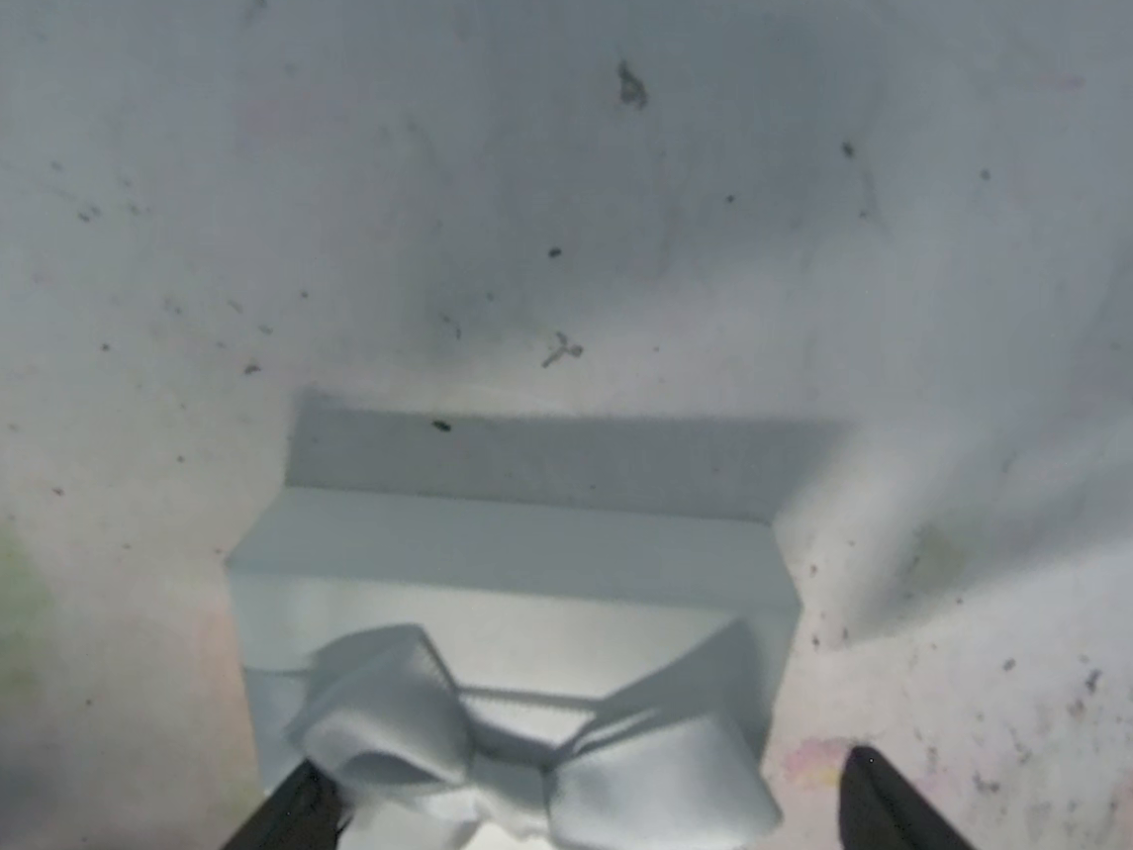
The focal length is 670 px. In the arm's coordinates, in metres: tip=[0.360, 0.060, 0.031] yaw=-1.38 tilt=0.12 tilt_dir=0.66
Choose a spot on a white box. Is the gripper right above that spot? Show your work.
White box: pixel (519, 586)
Where the gripper would land: (577, 779)
Gap right in the image ~ -0.007 m
Gap up in the image ~ 0.030 m
Image right, in the arm's axes = (cos(yaw), sin(yaw)) = (cos(-1.38), sin(-1.38)) = (0.190, -0.982)
Image up, in the arm's axes = (-sin(yaw), cos(yaw)) = (0.982, 0.190)
Move = gap right * image right + gap up * image up = -0.007 * (0.190, -0.982) + 0.030 * (0.982, 0.190) = (0.028, 0.013) m
Goal = tip + move = (0.360, 0.060) + (0.028, 0.013) = (0.388, 0.073) m
Length of the move = sqrt(0.028**2 + 0.013**2) = 0.031 m
Lined up (within 0.02 m)? 0.031 >= 0.02, so no
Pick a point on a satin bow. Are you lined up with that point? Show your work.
Satin bow: pixel (528, 758)
Where the gripper would land: (577, 779)
Gap right in the image ~ -0.007 m
Gap up in the image ~ 0.007 m
Image right, in the arm's axes = (cos(yaw), sin(yaw)) = (cos(-1.38), sin(-1.38)) = (0.190, -0.982)
Image up, in the arm's axes = (-sin(yaw), cos(yaw)) = (0.982, 0.190)
Move = gap right * image right + gap up * image up = -0.007 * (0.190, -0.982) + 0.007 * (0.982, 0.190) = (0.006, 0.008) m
Goal = tip + move = (0.360, 0.060) + (0.006, 0.008) = (0.366, 0.068) m
Length of the move = sqrt(0.006**2 + 0.008**2) = 0.010 m
Lined up (within 0.02 m)? 0.010 < 0.02, so yes
